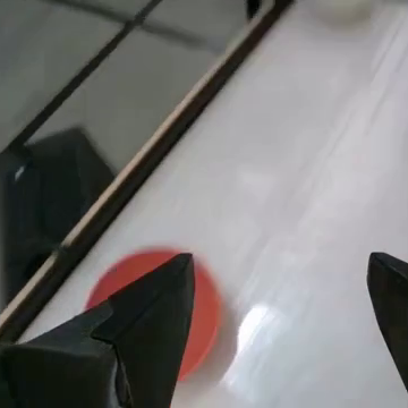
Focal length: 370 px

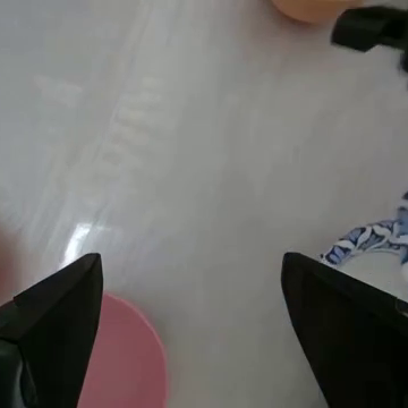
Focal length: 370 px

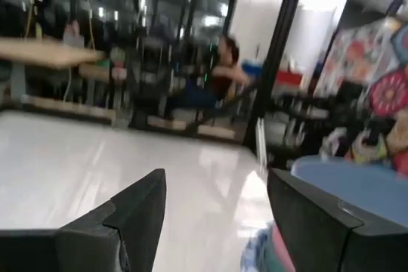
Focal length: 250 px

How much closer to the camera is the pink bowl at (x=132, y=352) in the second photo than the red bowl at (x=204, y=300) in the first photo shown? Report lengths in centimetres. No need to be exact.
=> 7 cm
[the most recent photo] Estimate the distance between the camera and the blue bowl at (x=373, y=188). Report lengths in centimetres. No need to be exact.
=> approx. 28 cm
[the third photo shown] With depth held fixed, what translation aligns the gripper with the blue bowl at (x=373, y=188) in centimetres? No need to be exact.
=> right 20 cm, down 9 cm
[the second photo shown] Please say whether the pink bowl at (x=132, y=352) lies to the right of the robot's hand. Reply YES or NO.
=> NO
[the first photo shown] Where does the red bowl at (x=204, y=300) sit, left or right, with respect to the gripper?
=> left
